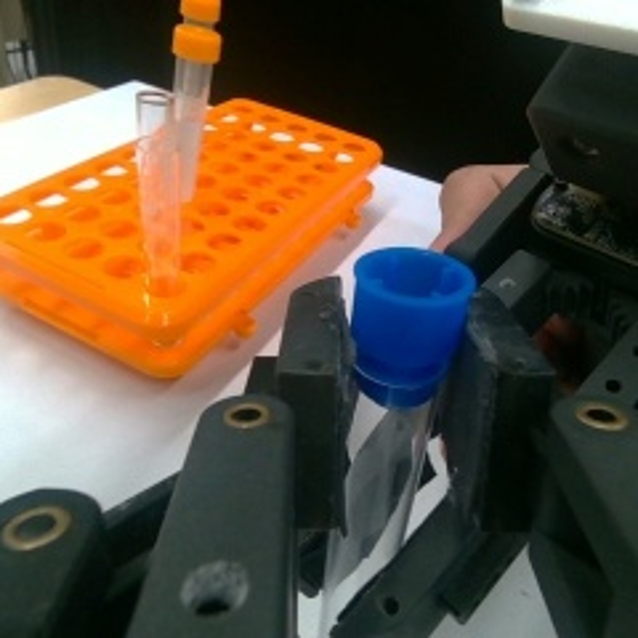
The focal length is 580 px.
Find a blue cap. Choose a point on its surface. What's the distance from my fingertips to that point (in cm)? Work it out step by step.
Where the fingertips would meet: at (380, 329), depth ≈ 11.2 cm
Blue cap: at (421, 325), depth ≈ 8.5 cm
Forward = object depth - fingertip depth = 8.5 - 11.2 = -2.7 cm
Right of the fingertips ≈ 0.4 cm
Down from the fingertips ≈ -0.1 cm
Total distance = √(forward² + right² + down²) = √((-2.7)² + 0.4² + (-0.1)²) = 2.7 cm
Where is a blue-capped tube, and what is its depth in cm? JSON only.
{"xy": [413, 275], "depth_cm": 9.8}
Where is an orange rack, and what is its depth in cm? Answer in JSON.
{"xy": [285, 190], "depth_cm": 33.2}
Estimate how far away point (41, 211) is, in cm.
27.4
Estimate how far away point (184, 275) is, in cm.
25.4
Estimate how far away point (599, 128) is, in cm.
11.3
